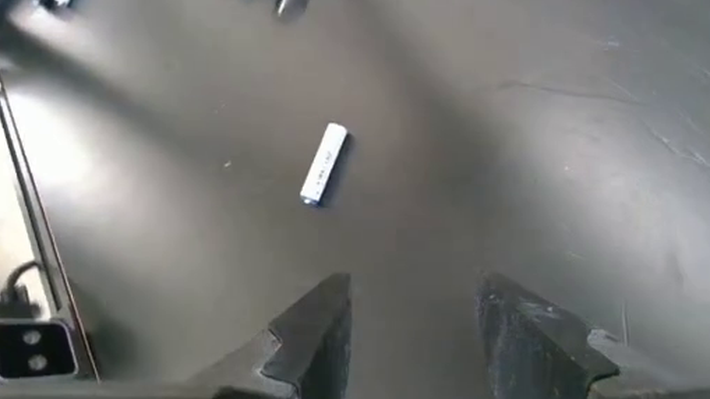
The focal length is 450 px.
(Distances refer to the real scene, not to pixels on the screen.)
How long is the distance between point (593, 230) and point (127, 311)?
10.51 inches

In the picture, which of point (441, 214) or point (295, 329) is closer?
point (295, 329)

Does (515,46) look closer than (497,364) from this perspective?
No

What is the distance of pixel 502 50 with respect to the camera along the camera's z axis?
0.221m

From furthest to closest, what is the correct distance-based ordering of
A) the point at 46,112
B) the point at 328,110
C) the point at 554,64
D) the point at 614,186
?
the point at 46,112 > the point at 328,110 > the point at 554,64 > the point at 614,186

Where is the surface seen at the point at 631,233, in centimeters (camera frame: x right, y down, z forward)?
(10.7, 1.3, 17.3)

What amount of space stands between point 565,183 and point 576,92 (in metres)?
0.042

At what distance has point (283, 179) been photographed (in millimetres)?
258

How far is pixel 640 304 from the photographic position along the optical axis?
16.4cm

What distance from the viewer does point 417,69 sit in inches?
9.44

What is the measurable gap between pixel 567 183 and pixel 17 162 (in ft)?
1.418

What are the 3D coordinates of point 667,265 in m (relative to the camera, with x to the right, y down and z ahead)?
(0.116, 0.025, 0.164)

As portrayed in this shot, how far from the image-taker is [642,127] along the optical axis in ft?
0.598

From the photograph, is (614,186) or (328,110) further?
(328,110)

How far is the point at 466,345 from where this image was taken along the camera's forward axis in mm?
188

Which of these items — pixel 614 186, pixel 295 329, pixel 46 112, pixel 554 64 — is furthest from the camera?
pixel 46 112

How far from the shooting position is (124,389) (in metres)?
0.037

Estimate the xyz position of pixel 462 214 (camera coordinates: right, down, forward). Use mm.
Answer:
(49, 7, 205)

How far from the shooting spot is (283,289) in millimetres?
237

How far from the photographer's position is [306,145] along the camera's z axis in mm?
258

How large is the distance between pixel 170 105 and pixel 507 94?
229 mm

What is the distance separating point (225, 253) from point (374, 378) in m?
0.114

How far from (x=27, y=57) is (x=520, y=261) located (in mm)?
484
